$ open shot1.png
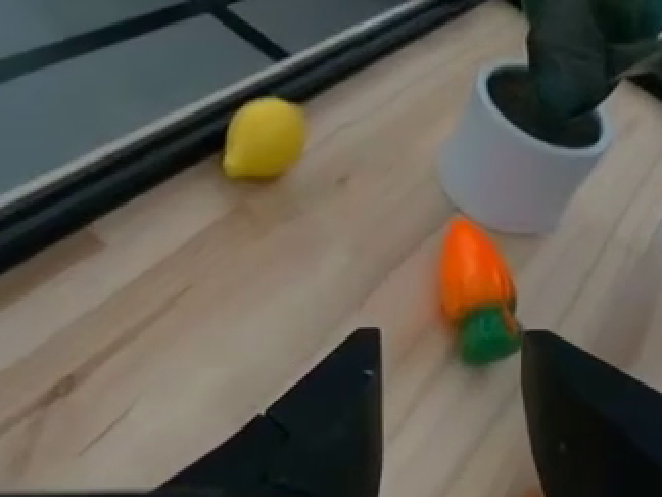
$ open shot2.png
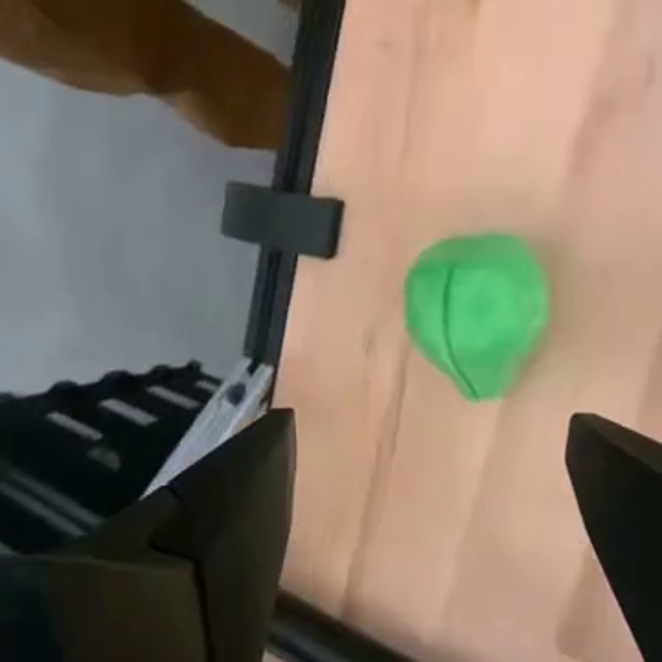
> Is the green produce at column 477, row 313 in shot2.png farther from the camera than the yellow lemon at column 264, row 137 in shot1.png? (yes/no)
No.
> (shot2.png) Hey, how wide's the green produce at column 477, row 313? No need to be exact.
About 5 cm.
